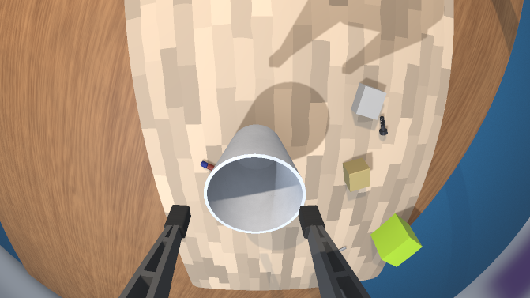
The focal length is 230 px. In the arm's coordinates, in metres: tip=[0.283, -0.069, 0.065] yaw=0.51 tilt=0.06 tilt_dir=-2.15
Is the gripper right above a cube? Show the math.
Cube: pixel (356, 174)
Spot straight below the gripper: (249, 149)
Gap right in the image ≈ 0.133 m
Gap up in the image ≈ -0.058 m
Image right, in the arm's axes = (cos(yaw), sin(yaw)) = (cos(0.51), sin(0.51)) = (0.873, 0.488)
Image up, in the arm's axes = (-sin(yaw), cos(yaw)) = (-0.488, 0.873)
Move = gap right * image right + gap up * image up = 0.133 * (0.873, 0.488) + (-0.058) * (-0.488, 0.873) = (0.144, 0.014) m
Target = tip + move = (0.283, -0.069) + (0.144, 0.014) = (0.427, -0.055) m
Distance to move = sqrt(0.144^2 + 0.014^2) = 0.145 m
Lined up (within 0.02 m)? 0.145 >= 0.02, so no
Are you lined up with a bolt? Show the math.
Bolt: pixel (383, 128)
Spot straight below the gripper: (249, 149)
Gap right in the image ≈ 0.168 m
Gap up in the image ≈ -0.003 m
Image right, in the arm's axes = (cos(yaw), sin(yaw)) = (cos(0.51), sin(0.51)) = (0.873, 0.488)
Image up, in the arm's axes = (-sin(yaw), cos(yaw)) = (-0.488, 0.873)
Move = gap right * image right + gap up * image up = 0.168 * (0.873, 0.488) + (-0.003) * (-0.488, 0.873) = (0.148, 0.079) m
Target = tip + move = (0.283, -0.069) + (0.148, 0.079) = (0.431, 0.010) m
Distance to move = sqrt(0.148^2 + 0.079^2) = 0.168 m
Lined up (within 0.02 m)? 0.168 >= 0.02, so no
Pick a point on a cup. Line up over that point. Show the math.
Cup: pixel (254, 183)
Spot straight below the gripper: (249, 149)
Gap right in the image ≈ 0.005 m
Gap up in the image ≈ -0.071 m
Image right, in the arm's axes = (cos(yaw), sin(yaw)) = (cos(0.51), sin(0.51)) = (0.873, 0.488)
Image up, in the arm's axes = (-sin(yaw), cos(yaw)) = (-0.488, 0.873)
Move = gap right * image right + gap up * image up = 0.005 * (0.873, 0.488) + (-0.071) * (-0.488, 0.873) = (0.039, -0.060) m
Target = tip + move = (0.283, -0.069) + (0.039, -0.060) = (0.322, -0.129) m
Distance to move = sqrt(0.039^2 + (-0.060)^2) = 0.072 m
Lined up to begin with (within 0.02 m)? 0.072 >= 0.02, so no
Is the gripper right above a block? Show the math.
Block: pixel (368, 101)
Spot straight below the gripper: (249, 149)
Gap right in the image ≈ 0.134 m
Gap up in the image ≈ 0.032 m
Image right, in the arm's axes = (cos(yaw), sin(yaw)) = (cos(0.51), sin(0.51)) = (0.873, 0.488)
Image up, in the arm's axes = (-sin(yaw), cos(yaw)) = (-0.488, 0.873)
Move = gap right * image right + gap up * image up = 0.134 * (0.873, 0.488) + 0.032 * (-0.488, 0.873) = (0.101, 0.093) m
Target = tip + move = (0.283, -0.069) + (0.101, 0.093) = (0.384, 0.024) m
Distance to move = sqrt(0.101^2 + 0.093^2) = 0.137 m
Lined up (within 0.02 m)? 0.137 >= 0.02, so no
